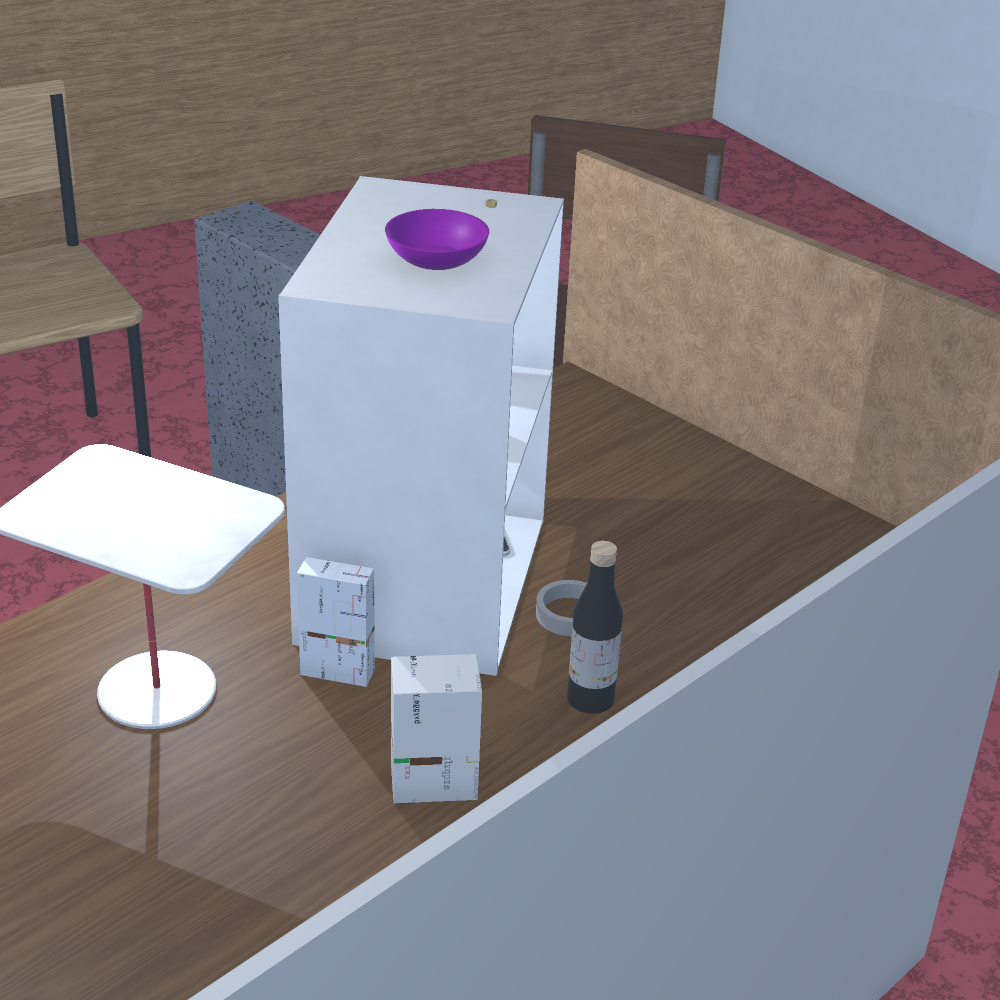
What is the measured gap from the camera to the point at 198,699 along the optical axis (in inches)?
80.62

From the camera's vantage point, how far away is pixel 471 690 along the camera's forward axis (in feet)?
6.034

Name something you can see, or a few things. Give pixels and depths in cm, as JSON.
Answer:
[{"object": "box", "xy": [435, 728], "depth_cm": 186.3}, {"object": "bowl", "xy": [437, 237], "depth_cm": 200.2}]

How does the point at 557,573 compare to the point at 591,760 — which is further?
the point at 557,573

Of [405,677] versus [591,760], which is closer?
[591,760]

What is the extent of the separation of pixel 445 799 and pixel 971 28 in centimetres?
368.1

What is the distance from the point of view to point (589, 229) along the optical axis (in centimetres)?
267.0

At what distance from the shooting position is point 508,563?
7.598 feet

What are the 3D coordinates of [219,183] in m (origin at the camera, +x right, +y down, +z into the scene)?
(-0.861, -0.971, 5.097)

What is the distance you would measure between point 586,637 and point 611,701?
11.4cm

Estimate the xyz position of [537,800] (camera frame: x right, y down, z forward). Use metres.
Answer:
(0.036, 0.292, 1.611)

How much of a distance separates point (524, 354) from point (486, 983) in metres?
0.898

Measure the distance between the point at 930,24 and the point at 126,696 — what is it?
3798 millimetres

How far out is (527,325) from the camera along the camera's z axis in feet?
7.352

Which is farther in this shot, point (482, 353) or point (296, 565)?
point (296, 565)

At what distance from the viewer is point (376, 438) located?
195.9cm

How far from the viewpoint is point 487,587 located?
2046 millimetres

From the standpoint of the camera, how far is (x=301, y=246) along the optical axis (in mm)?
3354
